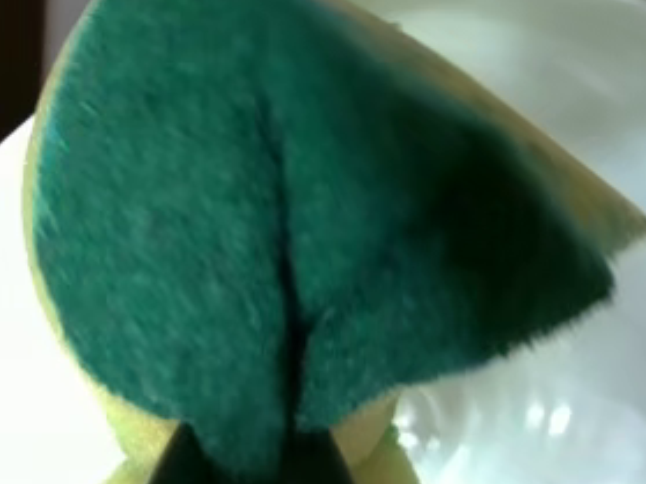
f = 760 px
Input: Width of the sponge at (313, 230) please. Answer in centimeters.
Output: Around 6.1 cm, I'd say.
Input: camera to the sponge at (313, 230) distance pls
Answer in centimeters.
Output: 8.5 cm.
